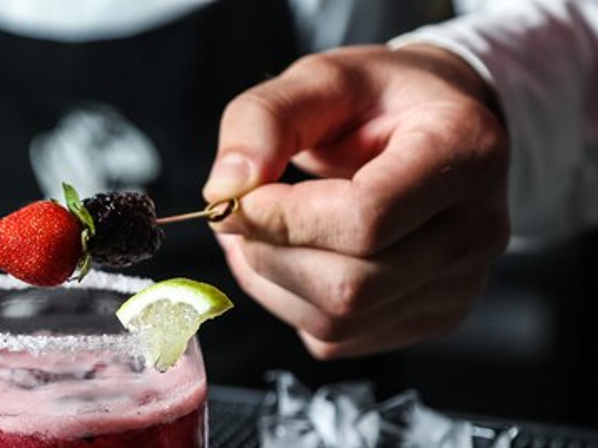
Tell me the distance from the camera to the lime slice seen at (171, 316). Report lengths in cm.
=> approx. 60.3 cm
Camera-to-pixel (111, 226) range? Report lengths in cm.
=> approx. 61.2 cm
What's the z-distance of the sugar-rimmed glass seen at (54, 433) from the camera? Report lengths in cm.
=> approx. 60.5 cm
What distance is the wooden skewer from the camera at? Report lengths in cm.
=> approx. 62.4 cm
From the camera, how far is pixel (343, 219)? Report lengths in cm.
=> approx. 64.7 cm
What distance separates pixel (319, 92) from the sugar-rimmed glass seen at (54, 433)? Report lengths in cm.
=> approx. 16.1 cm
